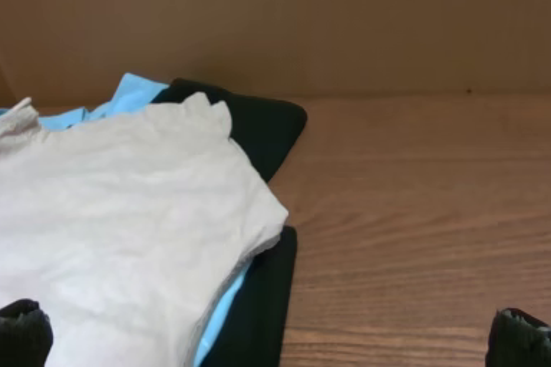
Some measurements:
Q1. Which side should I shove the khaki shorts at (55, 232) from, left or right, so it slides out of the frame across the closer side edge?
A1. right

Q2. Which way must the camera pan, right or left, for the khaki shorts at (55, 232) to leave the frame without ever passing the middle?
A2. right

